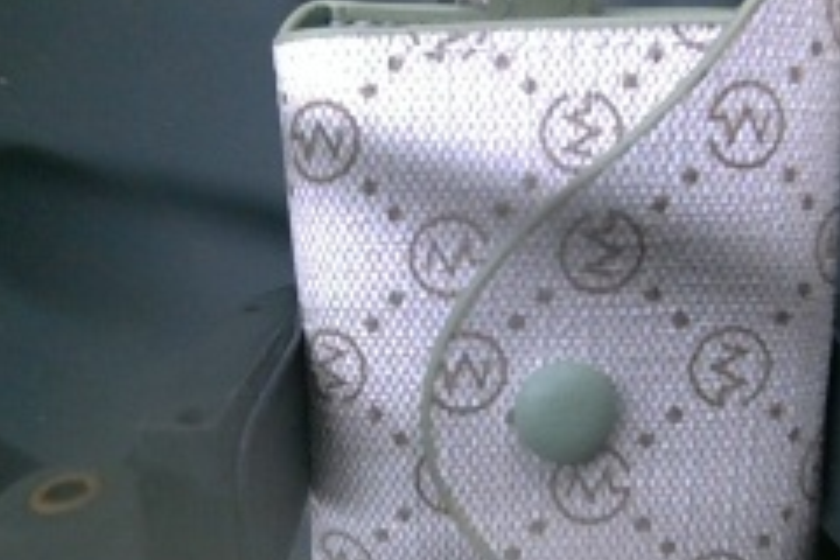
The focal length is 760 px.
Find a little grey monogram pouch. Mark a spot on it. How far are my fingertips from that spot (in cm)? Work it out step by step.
Where the fingertips would meet: at (541, 334), depth ≈ 11.2 cm
Little grey monogram pouch: at (565, 344), depth ≈ 7.7 cm
Forward = object depth - fingertip depth = 7.7 - 11.2 = -3.5 cm
Right of the fingertips ≈ 0.0 cm
Down from the fingertips ≈ -0.1 cm
Straight-line distance = √(forward² + right² + down²) = √((-3.5)² + 0.0² + (-0.1)²) = 3.5 cm
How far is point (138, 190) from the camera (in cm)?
16.5
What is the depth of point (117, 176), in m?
0.167
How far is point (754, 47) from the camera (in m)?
0.071
